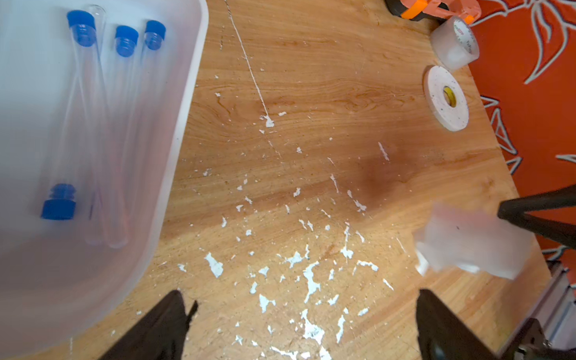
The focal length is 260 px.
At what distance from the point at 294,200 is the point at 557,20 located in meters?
0.672

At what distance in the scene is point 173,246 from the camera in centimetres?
21.7

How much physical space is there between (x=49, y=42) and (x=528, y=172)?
0.835m

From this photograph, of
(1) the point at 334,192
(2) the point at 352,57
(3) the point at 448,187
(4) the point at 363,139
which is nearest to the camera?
(1) the point at 334,192

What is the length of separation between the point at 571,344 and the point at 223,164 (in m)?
0.705

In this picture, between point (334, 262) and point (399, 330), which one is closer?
point (334, 262)

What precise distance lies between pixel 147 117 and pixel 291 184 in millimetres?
144

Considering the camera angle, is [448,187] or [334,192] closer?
[334,192]

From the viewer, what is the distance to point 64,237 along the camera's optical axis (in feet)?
0.605

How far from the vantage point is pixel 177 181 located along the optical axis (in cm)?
22.7

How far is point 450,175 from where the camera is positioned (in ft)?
1.406

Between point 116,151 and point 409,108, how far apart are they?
404mm

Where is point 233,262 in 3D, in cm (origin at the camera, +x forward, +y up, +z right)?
(23.6, -6.5, -4.6)

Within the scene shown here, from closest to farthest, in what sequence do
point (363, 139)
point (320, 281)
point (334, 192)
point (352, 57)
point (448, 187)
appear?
point (320, 281) < point (334, 192) < point (363, 139) < point (352, 57) < point (448, 187)

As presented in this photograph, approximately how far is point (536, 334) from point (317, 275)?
0.438m

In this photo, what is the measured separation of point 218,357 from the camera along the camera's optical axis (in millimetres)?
218

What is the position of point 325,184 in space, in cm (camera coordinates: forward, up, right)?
(30.1, -0.4, 4.4)

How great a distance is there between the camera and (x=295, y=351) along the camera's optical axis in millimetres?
247

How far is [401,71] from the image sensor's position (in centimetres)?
42.9

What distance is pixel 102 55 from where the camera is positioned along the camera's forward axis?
213 mm

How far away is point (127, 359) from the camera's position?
0.241ft

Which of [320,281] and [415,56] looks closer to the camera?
[320,281]

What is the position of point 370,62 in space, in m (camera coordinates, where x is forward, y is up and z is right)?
(0.392, 0.173, 0.131)
